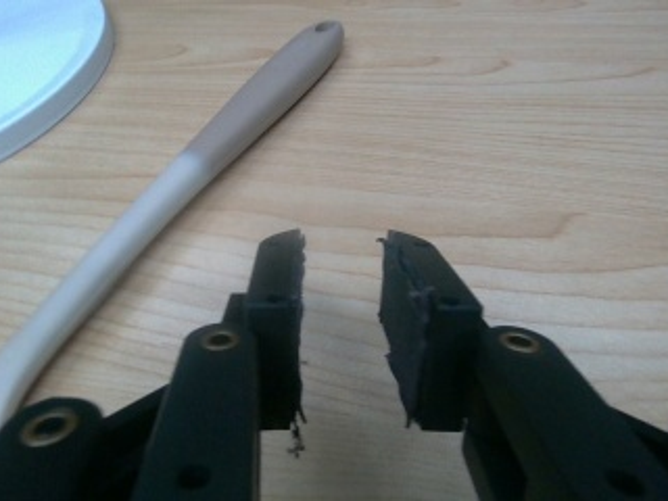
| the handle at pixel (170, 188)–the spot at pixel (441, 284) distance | 11.9 cm |
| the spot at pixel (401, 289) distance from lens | 8.6 cm |
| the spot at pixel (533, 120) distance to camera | 20.5 cm |
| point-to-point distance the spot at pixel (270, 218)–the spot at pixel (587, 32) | 20.0 cm |
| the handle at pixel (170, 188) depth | 16.4 cm |
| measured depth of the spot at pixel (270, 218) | 17.2 cm |
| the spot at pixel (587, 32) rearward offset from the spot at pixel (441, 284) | 16.6 cm |
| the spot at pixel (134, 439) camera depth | 6.2 cm |
